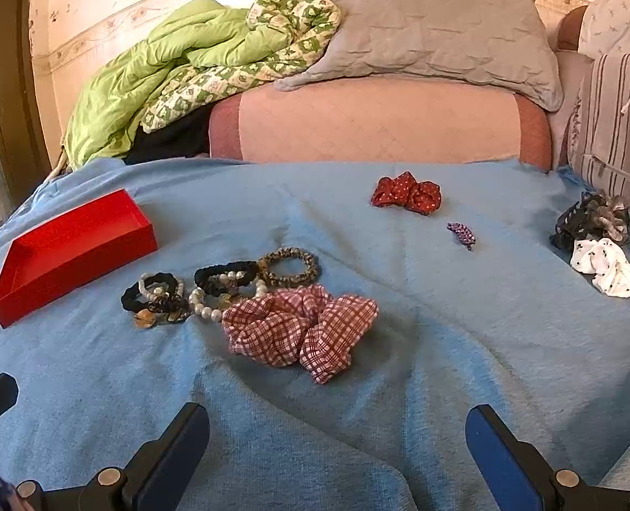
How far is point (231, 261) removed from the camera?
0.347m

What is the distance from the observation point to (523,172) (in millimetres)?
589

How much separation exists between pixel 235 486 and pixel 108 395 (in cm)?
12.4

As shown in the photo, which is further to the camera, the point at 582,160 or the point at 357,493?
the point at 582,160

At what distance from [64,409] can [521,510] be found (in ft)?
0.925

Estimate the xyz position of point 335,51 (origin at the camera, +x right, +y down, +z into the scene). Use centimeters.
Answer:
(3.5, -45.4, 64.0)

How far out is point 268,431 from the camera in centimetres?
16.1

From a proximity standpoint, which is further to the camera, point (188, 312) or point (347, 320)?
point (188, 312)

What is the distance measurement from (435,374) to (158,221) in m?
0.443

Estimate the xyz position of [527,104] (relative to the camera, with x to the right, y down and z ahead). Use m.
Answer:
(0.487, -0.388, 0.628)

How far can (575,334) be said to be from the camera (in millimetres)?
207

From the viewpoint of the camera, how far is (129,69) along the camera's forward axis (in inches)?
27.52

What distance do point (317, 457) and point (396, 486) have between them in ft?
0.143

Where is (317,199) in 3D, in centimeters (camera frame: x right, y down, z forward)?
(0.3, -8.1, 47.9)

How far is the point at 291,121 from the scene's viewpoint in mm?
706

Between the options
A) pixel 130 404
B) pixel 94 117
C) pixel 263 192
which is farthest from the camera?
pixel 94 117

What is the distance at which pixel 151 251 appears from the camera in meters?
0.387

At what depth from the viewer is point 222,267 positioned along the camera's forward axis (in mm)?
315

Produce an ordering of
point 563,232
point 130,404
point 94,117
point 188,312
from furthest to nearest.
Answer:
point 94,117, point 563,232, point 188,312, point 130,404

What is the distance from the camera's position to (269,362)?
8.16 inches

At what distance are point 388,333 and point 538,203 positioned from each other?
396mm

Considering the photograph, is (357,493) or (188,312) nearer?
(357,493)

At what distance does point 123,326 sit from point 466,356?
28.4 cm
